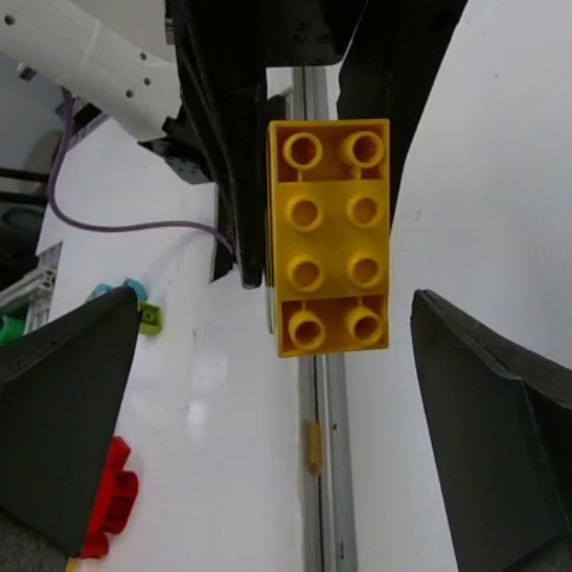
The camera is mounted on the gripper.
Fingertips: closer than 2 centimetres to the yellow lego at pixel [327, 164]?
No.
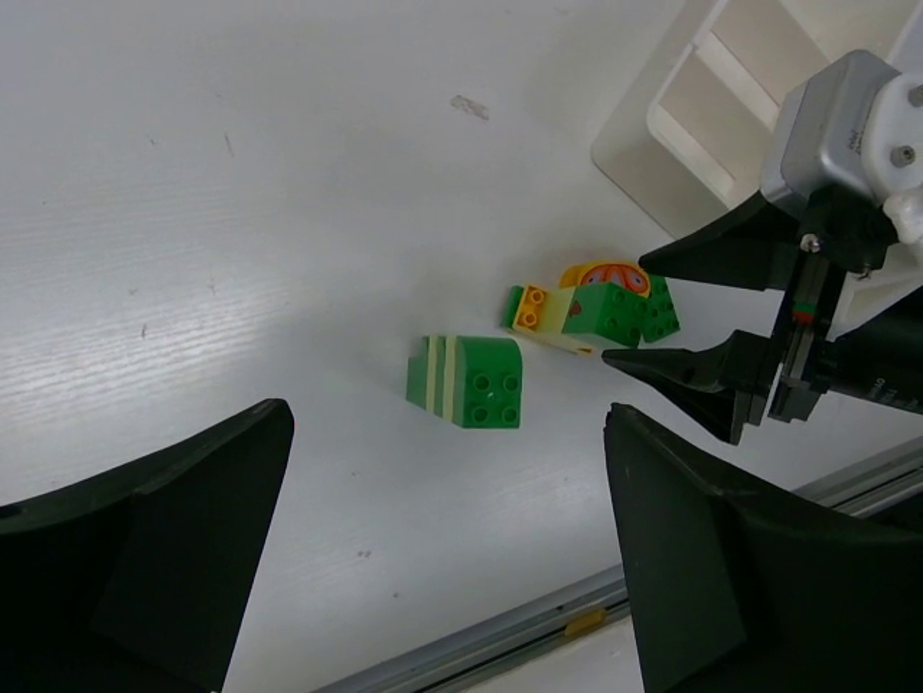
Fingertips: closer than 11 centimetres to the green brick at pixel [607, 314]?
No.
